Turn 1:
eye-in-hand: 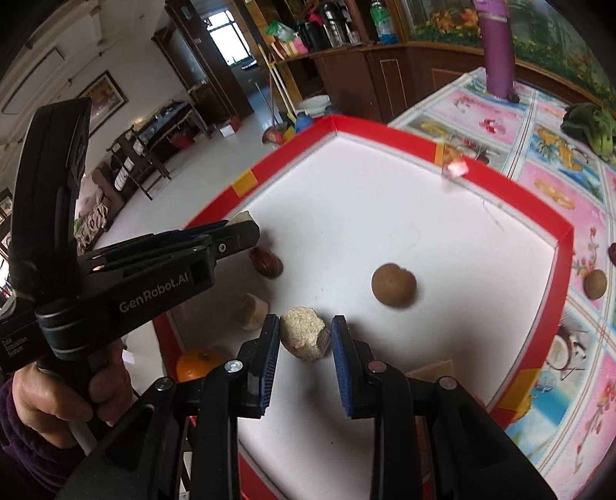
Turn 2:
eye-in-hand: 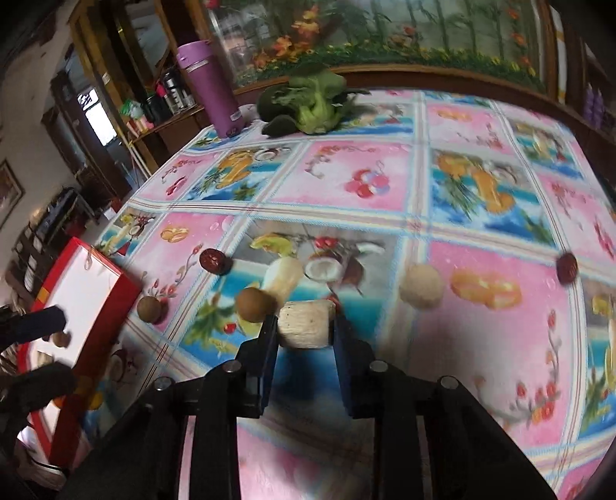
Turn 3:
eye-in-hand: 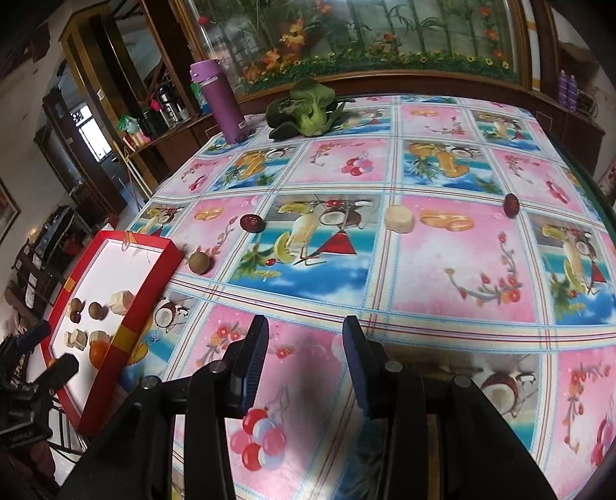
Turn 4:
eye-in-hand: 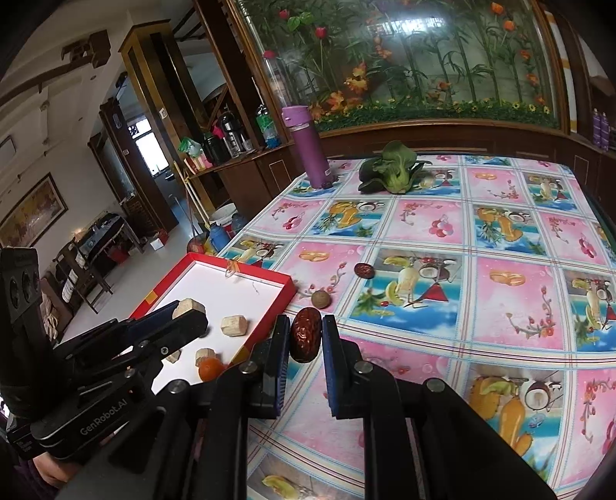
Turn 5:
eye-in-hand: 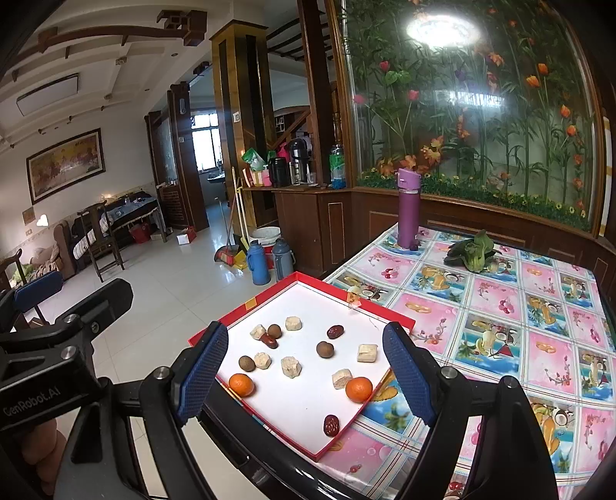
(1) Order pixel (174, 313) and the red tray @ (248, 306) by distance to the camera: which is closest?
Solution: The red tray @ (248, 306)
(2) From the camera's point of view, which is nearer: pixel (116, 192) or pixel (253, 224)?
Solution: Pixel (253, 224)
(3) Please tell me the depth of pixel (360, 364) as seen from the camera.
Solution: Approx. 0.31 meters
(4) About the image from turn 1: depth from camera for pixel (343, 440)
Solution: Approx. 0.10 meters
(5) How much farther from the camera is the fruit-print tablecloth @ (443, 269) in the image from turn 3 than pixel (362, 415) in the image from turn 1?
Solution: 0.10 meters
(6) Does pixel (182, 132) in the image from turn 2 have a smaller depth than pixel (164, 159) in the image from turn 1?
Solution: Yes
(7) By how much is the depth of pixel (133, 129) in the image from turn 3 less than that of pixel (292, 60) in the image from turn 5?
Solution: 1.94 meters
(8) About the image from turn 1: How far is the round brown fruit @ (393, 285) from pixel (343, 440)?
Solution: Approx. 0.09 meters
